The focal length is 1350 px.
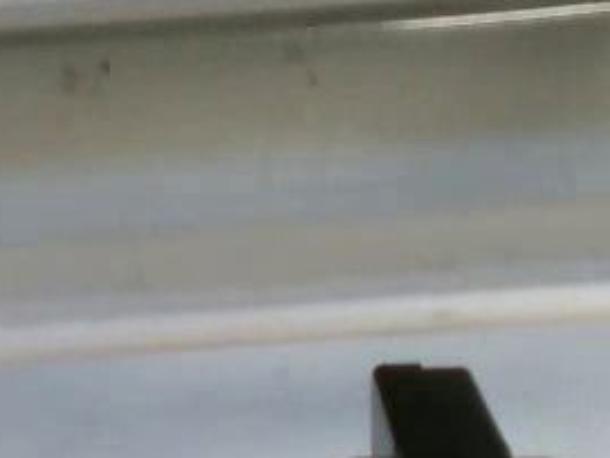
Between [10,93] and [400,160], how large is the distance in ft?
0.416

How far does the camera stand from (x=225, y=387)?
377mm

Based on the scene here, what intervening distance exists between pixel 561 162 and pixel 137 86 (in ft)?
0.442

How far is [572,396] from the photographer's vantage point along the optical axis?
15.09 inches

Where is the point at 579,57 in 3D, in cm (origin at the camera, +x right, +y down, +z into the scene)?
(8.7, -5.5, 44.3)

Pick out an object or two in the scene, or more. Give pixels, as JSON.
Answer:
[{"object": "door glass", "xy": [135, 158]}]

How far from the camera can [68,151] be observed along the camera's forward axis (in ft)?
1.380

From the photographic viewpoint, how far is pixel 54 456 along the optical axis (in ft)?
1.202

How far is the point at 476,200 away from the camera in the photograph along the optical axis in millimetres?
418

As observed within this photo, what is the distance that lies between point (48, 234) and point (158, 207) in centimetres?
3.4

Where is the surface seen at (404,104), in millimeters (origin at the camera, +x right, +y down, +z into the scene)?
(32, -40, 435)

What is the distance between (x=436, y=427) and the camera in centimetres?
15.5

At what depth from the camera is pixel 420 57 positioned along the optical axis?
1.456ft

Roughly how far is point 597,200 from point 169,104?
13.5cm

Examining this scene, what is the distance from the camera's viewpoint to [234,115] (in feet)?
1.414
